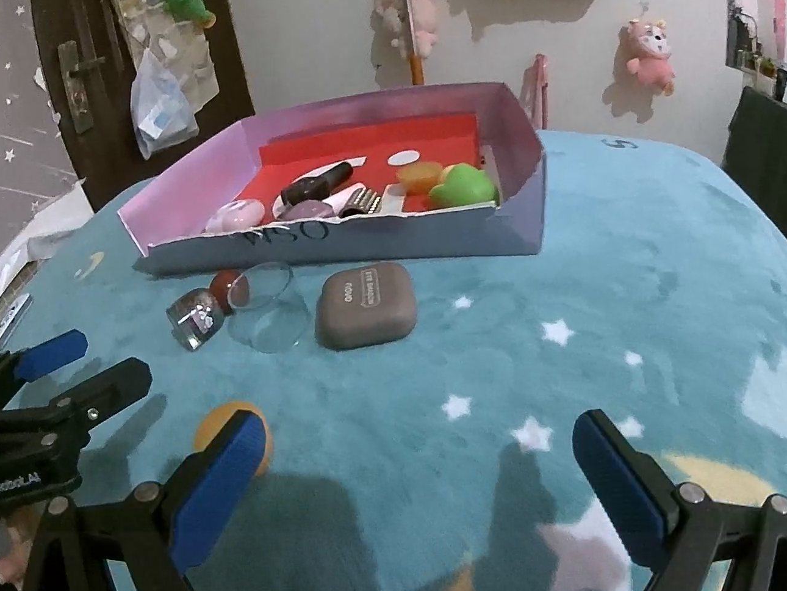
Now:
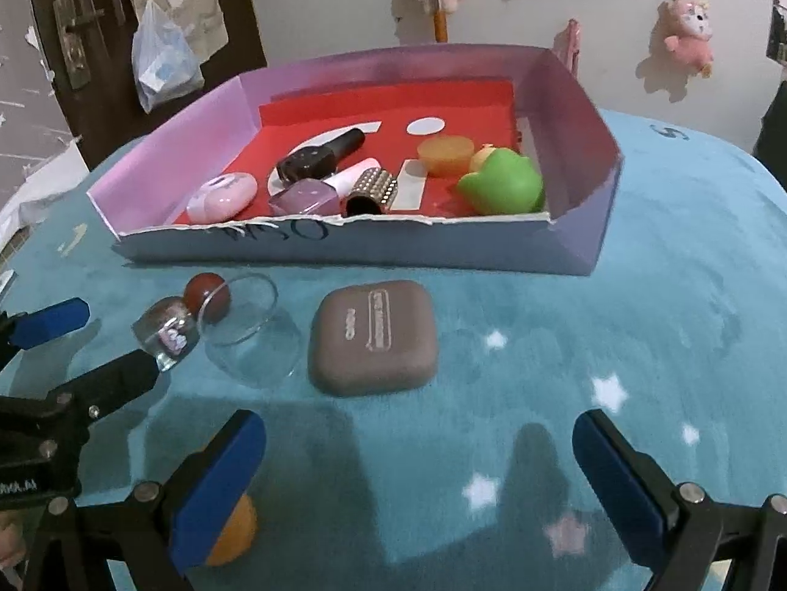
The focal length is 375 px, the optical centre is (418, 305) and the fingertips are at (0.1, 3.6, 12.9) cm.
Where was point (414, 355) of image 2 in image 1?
[398, 307]
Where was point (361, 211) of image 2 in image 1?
[353, 214]
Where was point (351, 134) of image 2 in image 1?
[341, 167]
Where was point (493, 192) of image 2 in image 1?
[455, 196]
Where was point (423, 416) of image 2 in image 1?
[406, 356]
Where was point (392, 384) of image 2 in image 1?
[381, 334]
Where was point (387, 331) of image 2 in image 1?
[376, 293]
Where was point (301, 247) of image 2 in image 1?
[306, 248]
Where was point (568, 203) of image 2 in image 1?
[512, 194]
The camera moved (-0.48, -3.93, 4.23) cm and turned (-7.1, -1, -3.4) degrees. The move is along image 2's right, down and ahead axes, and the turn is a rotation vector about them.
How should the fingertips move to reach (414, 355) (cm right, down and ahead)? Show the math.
Same point in image 1: (398, 307)
Lens distortion: small
With the camera's turn undone = (398, 307) rotated by (7.1, 1, 3.4) degrees = (406, 259)
Shift in y = 259 - 355 = -96 px
Pixels from centre = 259 - 305 = -46 px
Depth = (focal length * move down - pixels from centre * move ahead) / shift = (375 * (-3.93) - (-46) * 4.23) / (-96) = (-1473.75 - (-194.58)) / (-96) = -1279.17 / (-96) = 13.3 cm
Right of the camera = (x - centre x) * depth / focal length = (414 - 418) * 13.3 / 375 = -0.1 cm
Down from the camera = (y - centre y) * depth / focal length = (355 - 305) * 13.3 / 375 = 1.8 cm
Offset = (right, down, depth) - fingertips = (-0.1, 1.8, 13.3) - (0.1, 3.6, 12.9) = (-0.2, -1.8, 0.4) cm
Between the fingers? maybe
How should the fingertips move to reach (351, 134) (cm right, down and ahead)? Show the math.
Same point in image 1: (341, 167)
Lens distortion: too large to triangulate
Estimated depth ≈ 27.1 cm
Right of the camera ≈ -5.2 cm
Down from the camera ≈ -13.5 cm
Offset = (right, down, depth) - fingertips = (-5.2, -13.5, 27.1) - (0.1, 3.6, 12.9) = (-5.3, -17.1, 14.2) cm
Between the fingers? no
